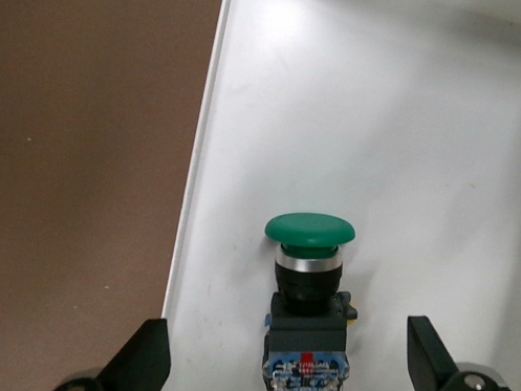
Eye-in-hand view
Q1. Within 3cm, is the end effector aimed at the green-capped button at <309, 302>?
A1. yes

